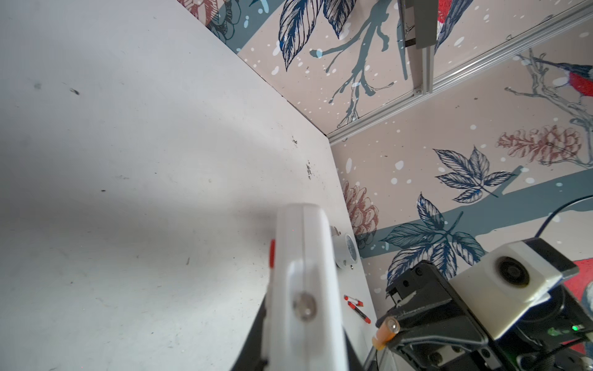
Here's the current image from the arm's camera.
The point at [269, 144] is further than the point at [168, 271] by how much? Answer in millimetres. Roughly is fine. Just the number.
261
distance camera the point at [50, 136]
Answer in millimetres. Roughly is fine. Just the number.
176
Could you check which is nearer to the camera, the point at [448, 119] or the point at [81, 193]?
point at [81, 193]
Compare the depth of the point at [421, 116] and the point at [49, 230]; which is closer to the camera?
point at [49, 230]
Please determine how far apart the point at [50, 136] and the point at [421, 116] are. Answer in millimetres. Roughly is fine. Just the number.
952
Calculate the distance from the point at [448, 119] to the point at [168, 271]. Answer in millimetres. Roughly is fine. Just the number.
914
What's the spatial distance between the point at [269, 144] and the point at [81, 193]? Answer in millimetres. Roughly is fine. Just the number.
336
